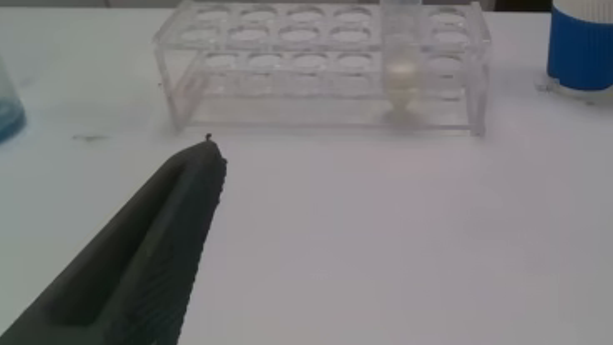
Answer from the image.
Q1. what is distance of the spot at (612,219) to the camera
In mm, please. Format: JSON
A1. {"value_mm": 317}

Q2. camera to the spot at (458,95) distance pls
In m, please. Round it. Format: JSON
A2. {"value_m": 0.41}

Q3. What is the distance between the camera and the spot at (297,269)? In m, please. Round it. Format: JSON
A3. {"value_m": 0.31}

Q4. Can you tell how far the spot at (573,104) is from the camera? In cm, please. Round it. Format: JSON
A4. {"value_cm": 42}

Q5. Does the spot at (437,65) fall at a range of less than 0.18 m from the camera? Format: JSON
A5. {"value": false}

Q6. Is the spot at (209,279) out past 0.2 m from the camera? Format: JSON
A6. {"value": true}

